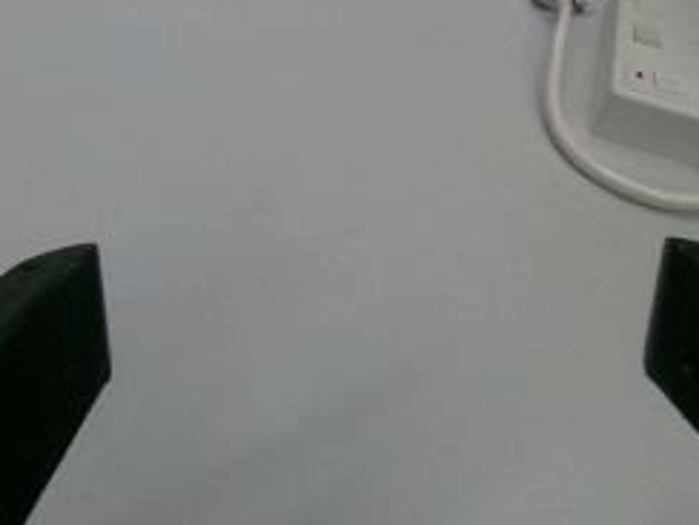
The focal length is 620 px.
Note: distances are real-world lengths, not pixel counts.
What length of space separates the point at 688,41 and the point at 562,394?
9.73 inches

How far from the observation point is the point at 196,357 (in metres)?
0.191

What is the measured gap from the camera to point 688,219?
0.909ft

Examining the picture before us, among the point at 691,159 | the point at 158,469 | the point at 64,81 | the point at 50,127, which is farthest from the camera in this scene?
the point at 691,159

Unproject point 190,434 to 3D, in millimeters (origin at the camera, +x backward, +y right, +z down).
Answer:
(-173, -45, 48)

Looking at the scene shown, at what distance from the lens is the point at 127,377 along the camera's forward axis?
182 mm

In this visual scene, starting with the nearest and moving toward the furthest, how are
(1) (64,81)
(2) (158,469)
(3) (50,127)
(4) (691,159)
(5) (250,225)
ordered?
(2) (158,469)
(5) (250,225)
(3) (50,127)
(1) (64,81)
(4) (691,159)

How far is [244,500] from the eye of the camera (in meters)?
0.164

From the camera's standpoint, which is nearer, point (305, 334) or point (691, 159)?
point (305, 334)

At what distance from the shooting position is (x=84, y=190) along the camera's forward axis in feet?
0.759

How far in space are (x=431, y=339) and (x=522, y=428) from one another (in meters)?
0.039

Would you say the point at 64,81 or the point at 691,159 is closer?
the point at 64,81

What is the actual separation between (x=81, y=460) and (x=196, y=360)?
42 millimetres

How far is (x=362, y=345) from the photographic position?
0.669 ft

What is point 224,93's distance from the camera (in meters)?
0.290

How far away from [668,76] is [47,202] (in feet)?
0.960

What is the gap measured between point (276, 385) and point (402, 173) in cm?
11.8

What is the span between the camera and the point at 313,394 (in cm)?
18.9

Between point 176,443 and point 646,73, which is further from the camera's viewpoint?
point 646,73

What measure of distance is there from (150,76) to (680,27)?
0.296m

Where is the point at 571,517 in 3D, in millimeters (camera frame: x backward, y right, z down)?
(-176, 60, 69)

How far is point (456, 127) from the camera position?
299 millimetres

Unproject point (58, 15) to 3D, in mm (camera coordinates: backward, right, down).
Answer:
(-317, -156, -132)
